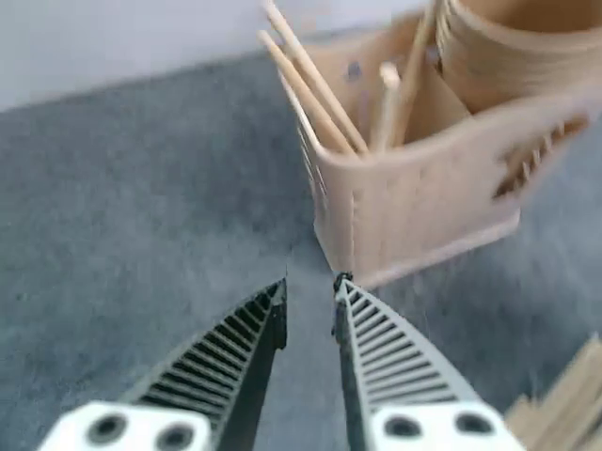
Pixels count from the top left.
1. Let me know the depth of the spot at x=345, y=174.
16.8 cm
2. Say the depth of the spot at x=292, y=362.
28.3 cm
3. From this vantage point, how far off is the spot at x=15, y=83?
42.2 cm
